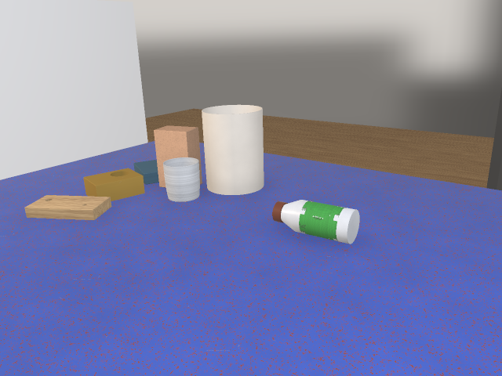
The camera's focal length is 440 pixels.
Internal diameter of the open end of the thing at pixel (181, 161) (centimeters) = 6.0
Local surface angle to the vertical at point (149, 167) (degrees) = 90
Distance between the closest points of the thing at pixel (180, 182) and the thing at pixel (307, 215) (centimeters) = 18.1
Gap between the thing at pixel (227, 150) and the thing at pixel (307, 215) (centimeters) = 14.3
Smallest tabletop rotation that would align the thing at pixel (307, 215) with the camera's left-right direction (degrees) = 33
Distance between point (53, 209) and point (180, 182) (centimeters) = 20.5
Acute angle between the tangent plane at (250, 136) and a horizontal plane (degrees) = 90
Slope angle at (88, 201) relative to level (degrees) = 0
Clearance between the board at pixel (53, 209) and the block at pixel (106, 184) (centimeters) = 0.8
